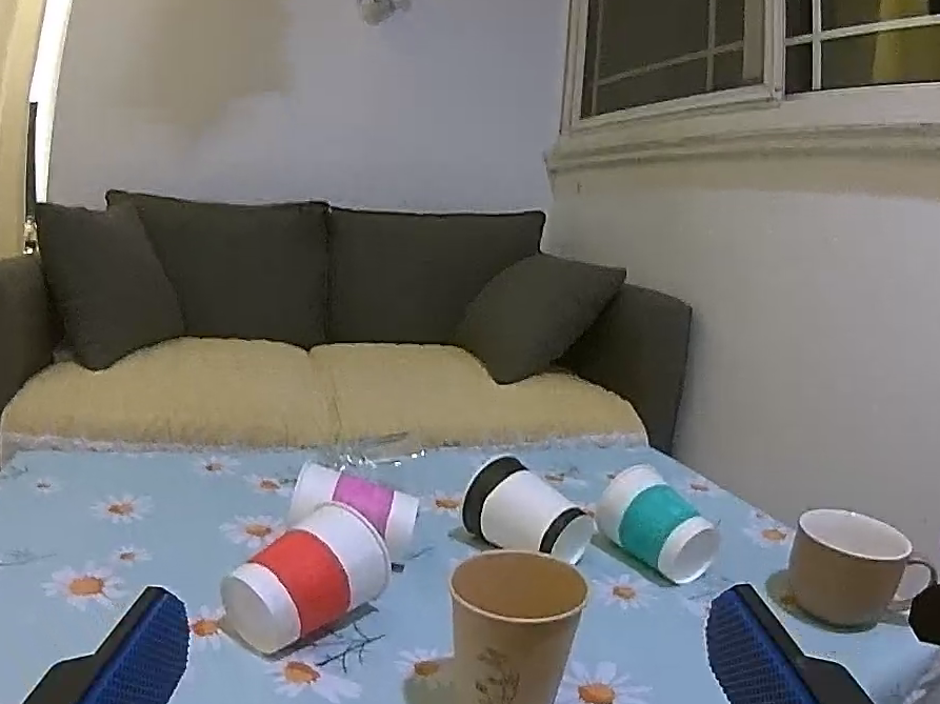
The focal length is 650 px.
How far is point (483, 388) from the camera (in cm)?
120.1
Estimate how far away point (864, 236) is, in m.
0.804
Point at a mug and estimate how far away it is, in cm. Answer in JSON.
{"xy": [848, 561], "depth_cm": 40.7}
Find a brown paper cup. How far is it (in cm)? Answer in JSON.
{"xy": [515, 689], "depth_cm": 30.0}
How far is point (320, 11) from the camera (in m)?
1.478
